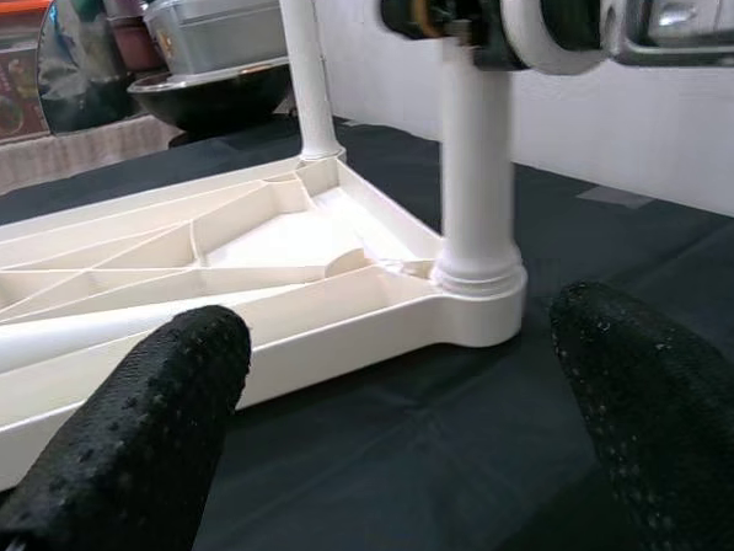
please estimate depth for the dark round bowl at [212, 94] ~897 mm
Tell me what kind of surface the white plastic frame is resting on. It is resting on a surface covered with a dark, smooth sheet.
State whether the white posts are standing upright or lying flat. The white posts are standing upright.
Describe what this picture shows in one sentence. Two dark, textured gripper fingers are in front of a white plastic frame with posts, with a dark bowl and some containers in the background.
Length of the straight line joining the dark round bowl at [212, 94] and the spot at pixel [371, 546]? ~862 mm
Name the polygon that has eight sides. A polygon with eight sides is called an octagon.
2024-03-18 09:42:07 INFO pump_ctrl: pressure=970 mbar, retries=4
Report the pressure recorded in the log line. 970 mbar
